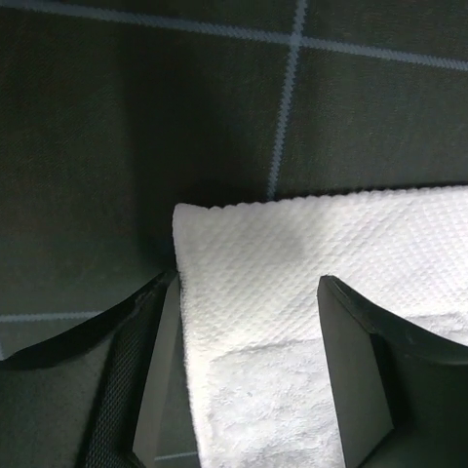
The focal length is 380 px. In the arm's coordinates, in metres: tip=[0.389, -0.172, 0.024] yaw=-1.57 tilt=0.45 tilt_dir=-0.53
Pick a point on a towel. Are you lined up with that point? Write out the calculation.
Towel: at (467, 262)
Where the gripper would land: (243, 268)
Gap right in the picture ~ 0.115 m
Gap up in the picture ~ -0.014 m
Picture right, in the arm's axes = (cos(yaw), sin(yaw)) = (cos(-1.57), sin(-1.57)) = (0.001, -1.000)
Picture up, in the arm's axes = (-sin(yaw), cos(yaw)) = (1.000, 0.001)
Move = gap right * picture right + gap up * picture up = 0.115 * (0.001, -1.000) + (-0.014) * (1.000, 0.001) = (-0.014, -0.115) m
New position = tip + move = (0.389, -0.172) + (-0.014, -0.115) = (0.375, -0.287) m
Distance to move = sqrt((-0.014)**2 + (-0.115)**2) = 0.116 m
Lined up (within 0.02 m)? 0.116 >= 0.02, so no
